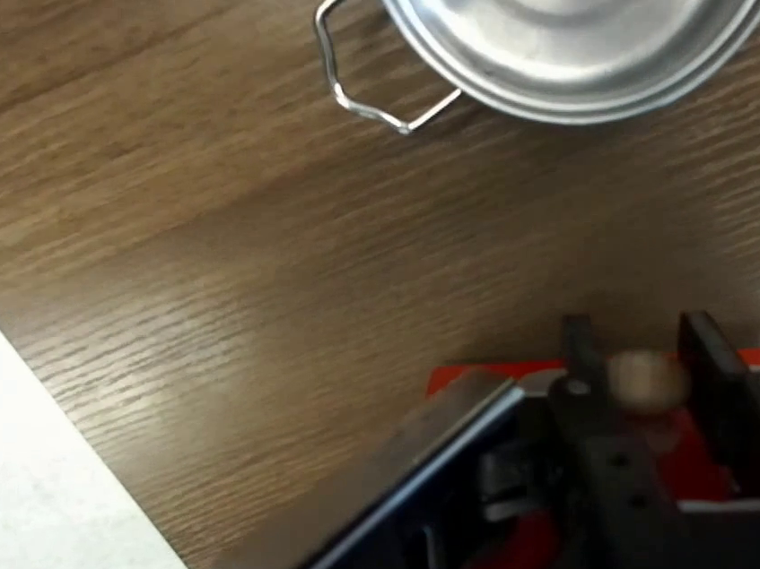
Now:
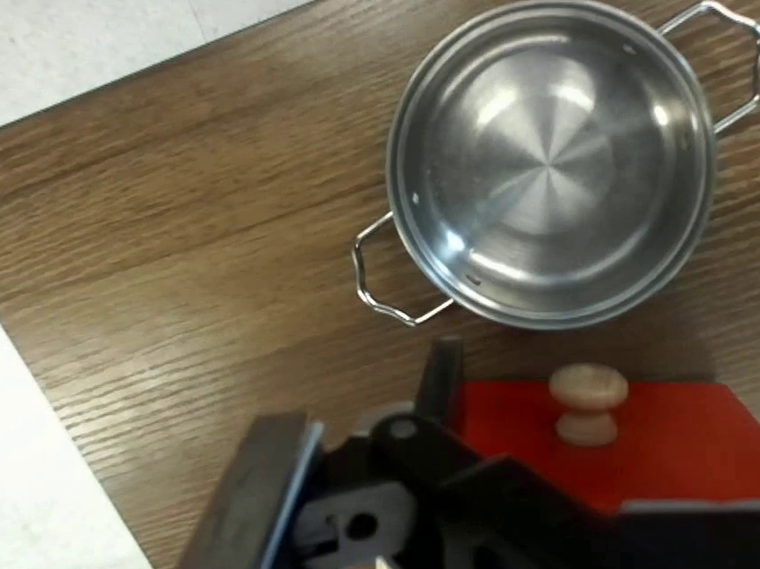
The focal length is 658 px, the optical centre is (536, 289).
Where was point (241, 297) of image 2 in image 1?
[186, 128]
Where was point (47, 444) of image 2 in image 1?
[47, 401]
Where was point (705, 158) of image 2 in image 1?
out of view
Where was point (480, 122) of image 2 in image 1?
out of view
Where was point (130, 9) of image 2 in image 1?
out of view
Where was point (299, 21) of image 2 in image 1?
out of view
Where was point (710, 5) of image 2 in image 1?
out of view
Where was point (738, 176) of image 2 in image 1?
out of view
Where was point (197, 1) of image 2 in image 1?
out of view
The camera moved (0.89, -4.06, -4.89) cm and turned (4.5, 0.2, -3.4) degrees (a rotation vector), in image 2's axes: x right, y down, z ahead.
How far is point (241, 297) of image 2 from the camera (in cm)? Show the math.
Match in image 1: (186, 128)
Lens distortion: small
With the camera's turn undone = (186, 128) rotated by (-4.5, -0.2, 3.4) degrees = (198, 162)
Parallax in y = 162 − 297 = -135 px
Pixels from centre = 162 − 289 = -127 px
Depth = (focal length × move down − pixels from centre × move ahead) ÷ parallax = (658 × (-4.06) − (-127) × (-4.89)) ÷ (-135) = (-2671.48 − 621.03) ÷ (-135) = -3292.51 ÷ (-135) = 24.4 cm
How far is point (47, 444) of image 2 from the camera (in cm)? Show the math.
Match in image 1: (47, 401)
Lens distortion: small
With the camera's turn undone = (47, 401) rotated by (-4.5, -0.2, 3.4) degrees = (29, 425)
Parallax in y = 425 − 444 = -19 px
Pixels from centre = 425 − 289 = 136 px
Depth = (focal length × move down − pixels from centre × move ahead) ÷ parallax = (658 × (-4.06) − 136 × (-4.89)) ÷ (-19) = (-2671.48 − (-665.04)) ÷ (-19) = -2006.44 ÷ (-19) = 105.6 cm
